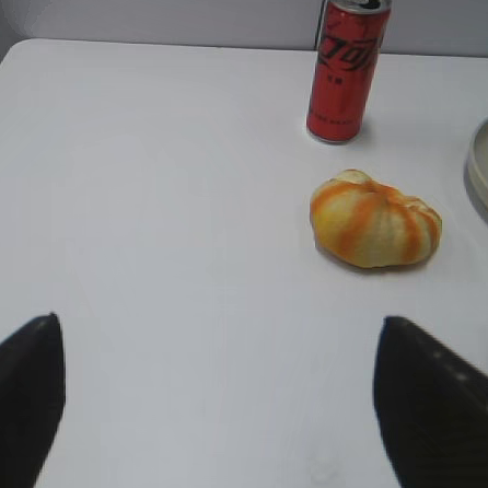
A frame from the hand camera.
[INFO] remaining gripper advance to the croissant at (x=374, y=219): 272 millimeters
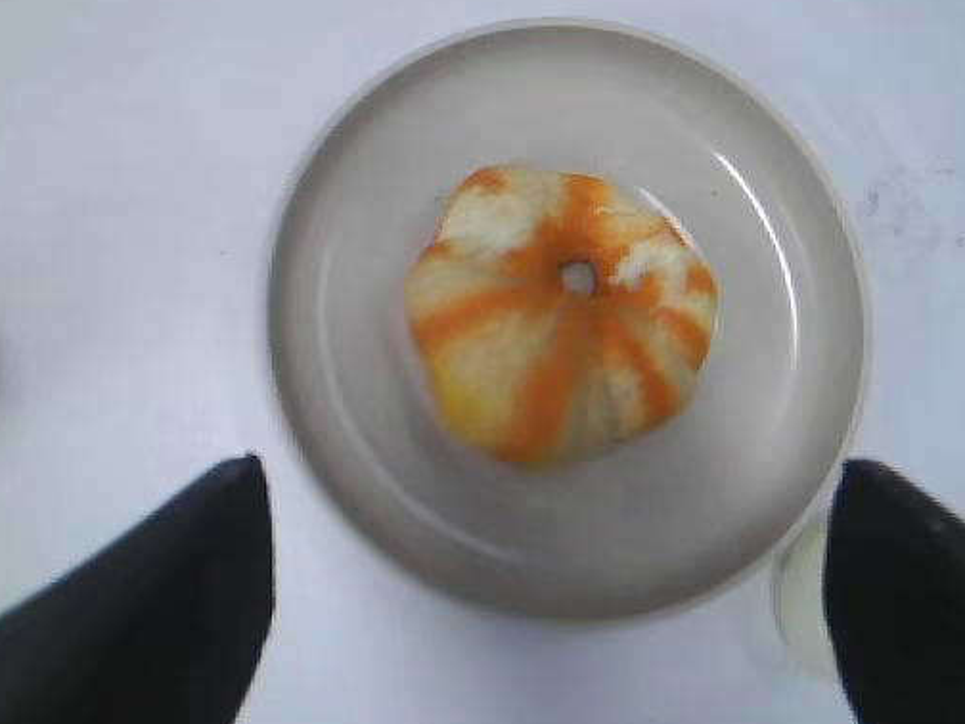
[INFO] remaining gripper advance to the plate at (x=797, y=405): 206 millimeters
